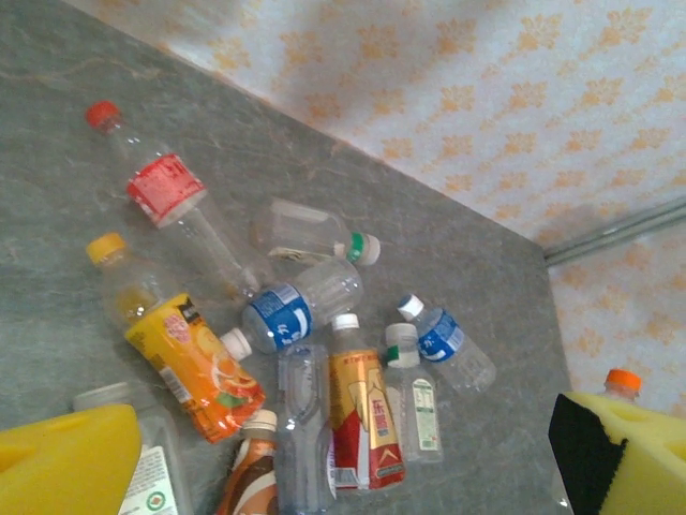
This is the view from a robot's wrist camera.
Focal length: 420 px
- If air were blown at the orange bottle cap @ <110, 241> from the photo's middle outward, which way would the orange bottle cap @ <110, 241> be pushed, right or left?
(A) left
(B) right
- (A) left
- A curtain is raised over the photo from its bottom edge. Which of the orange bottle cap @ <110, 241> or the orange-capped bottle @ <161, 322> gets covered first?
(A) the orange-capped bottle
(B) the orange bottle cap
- (A) the orange-capped bottle
